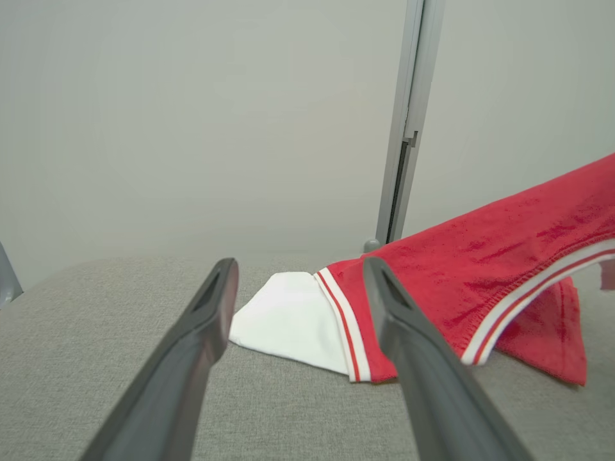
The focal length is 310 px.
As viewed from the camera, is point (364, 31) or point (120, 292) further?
point (364, 31)

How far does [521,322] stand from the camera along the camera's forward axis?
0.944ft

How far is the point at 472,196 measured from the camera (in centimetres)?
74.4

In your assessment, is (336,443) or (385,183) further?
(385,183)

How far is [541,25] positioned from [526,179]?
315 millimetres

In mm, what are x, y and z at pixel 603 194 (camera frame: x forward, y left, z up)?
(217, -212, 26)

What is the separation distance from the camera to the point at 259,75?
0.630 metres

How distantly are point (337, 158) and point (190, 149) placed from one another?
12.62 inches

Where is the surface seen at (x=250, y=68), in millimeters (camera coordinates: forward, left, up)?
(625, 112, 319)

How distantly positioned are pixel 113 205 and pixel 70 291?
0.419 m

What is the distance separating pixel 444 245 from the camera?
0.279m

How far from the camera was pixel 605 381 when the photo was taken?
236mm

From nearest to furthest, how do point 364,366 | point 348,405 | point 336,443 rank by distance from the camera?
1. point 336,443
2. point 348,405
3. point 364,366

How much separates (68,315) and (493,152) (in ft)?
2.683

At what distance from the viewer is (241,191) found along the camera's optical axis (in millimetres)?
721

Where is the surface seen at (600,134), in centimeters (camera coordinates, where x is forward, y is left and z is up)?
(68.9, -66.5, 21.9)

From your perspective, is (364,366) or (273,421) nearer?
(273,421)

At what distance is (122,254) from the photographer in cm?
76.5

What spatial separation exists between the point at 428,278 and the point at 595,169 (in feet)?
0.482

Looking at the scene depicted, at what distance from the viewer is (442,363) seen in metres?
0.064

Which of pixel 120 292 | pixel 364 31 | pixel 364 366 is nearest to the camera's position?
pixel 364 366

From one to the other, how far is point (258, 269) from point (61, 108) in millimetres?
580

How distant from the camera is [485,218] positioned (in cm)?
26.0
